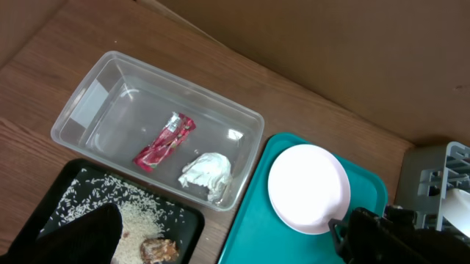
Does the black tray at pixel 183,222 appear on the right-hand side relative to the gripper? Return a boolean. False
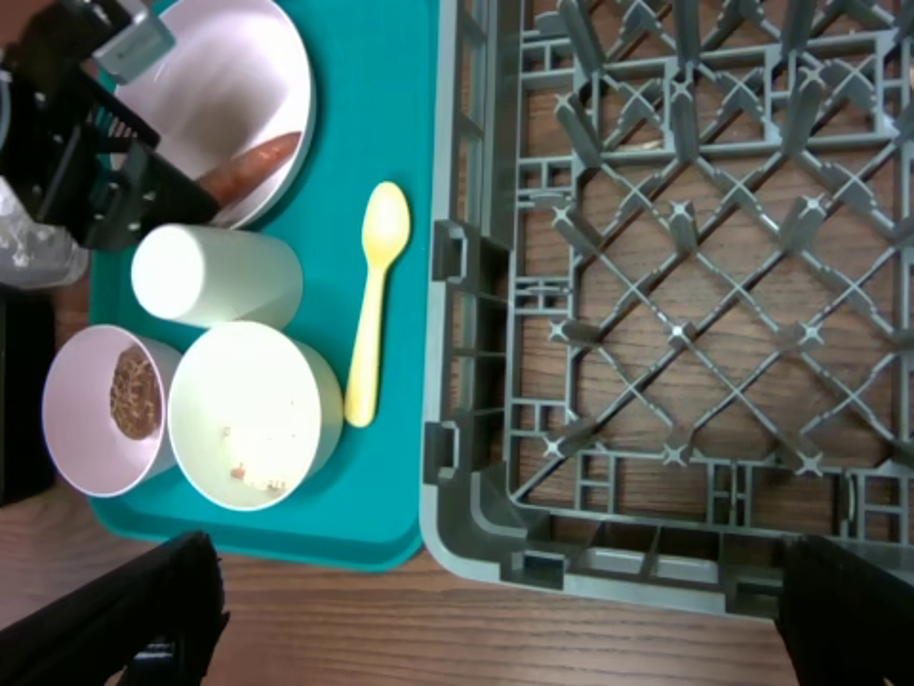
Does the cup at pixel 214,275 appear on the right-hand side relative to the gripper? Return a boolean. False
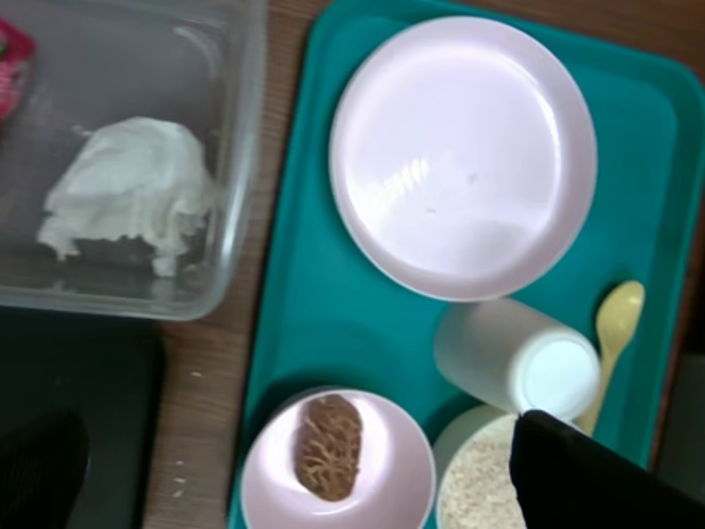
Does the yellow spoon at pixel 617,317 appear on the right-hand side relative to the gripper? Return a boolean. True
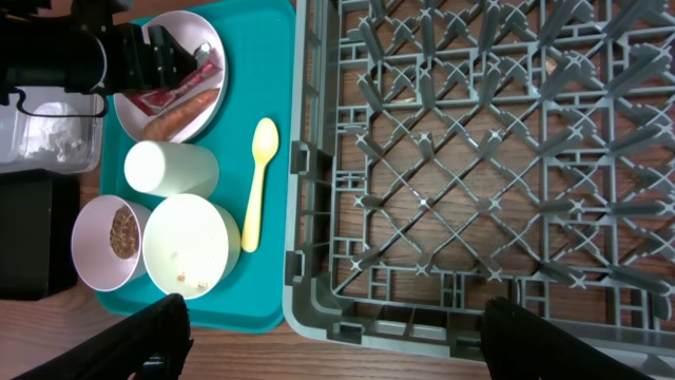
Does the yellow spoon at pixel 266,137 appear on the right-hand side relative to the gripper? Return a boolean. False
